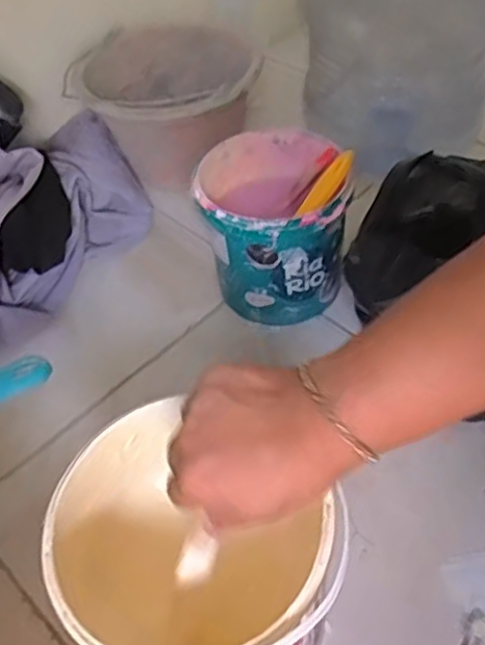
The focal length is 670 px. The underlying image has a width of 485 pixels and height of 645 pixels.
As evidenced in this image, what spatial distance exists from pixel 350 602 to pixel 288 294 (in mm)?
296

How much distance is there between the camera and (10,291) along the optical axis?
0.727 metres

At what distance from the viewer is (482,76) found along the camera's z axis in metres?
0.787

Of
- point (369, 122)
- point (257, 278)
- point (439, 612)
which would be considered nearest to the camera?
point (439, 612)

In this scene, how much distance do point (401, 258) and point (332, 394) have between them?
7.28 inches

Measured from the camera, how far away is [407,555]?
0.570 metres

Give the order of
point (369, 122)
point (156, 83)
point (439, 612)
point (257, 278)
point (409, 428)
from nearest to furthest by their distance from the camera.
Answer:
point (409, 428), point (439, 612), point (257, 278), point (369, 122), point (156, 83)

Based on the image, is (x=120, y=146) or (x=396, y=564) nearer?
(x=396, y=564)

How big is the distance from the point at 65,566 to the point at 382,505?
0.880 ft

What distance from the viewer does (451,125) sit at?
85.9 cm

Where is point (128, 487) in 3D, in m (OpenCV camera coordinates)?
(-0.083, 0.120, 0.502)

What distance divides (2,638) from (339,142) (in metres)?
0.666

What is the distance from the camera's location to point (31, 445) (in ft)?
2.171

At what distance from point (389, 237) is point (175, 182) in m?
0.455

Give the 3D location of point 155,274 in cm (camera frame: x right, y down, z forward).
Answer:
(-10.5, -5.9, 81.5)

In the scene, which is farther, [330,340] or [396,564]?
[330,340]

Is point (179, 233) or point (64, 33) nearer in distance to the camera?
point (179, 233)

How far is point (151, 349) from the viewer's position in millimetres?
734

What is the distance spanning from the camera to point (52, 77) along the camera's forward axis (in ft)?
3.344

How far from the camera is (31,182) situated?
0.724 metres

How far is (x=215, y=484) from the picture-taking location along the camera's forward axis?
354 mm

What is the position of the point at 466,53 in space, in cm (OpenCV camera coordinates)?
(25.8, -30.9, 74.0)

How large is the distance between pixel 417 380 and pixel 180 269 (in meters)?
0.529
